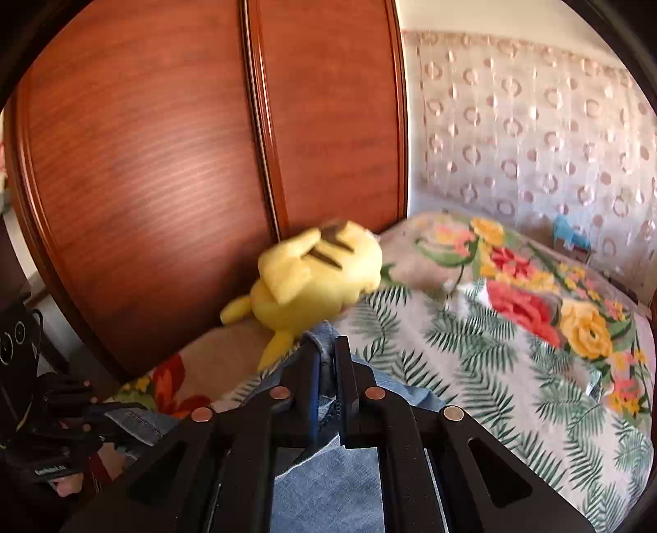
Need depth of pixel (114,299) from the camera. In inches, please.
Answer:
That's 20.2 in.
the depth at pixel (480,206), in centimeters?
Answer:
164.6 cm, roughly.
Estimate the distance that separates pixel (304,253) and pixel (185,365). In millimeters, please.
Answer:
About 431 mm, straight-line.
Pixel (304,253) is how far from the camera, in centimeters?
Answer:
Around 62.5 cm.
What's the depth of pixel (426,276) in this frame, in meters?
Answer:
0.777 m or so.
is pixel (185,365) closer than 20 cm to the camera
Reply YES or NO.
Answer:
NO
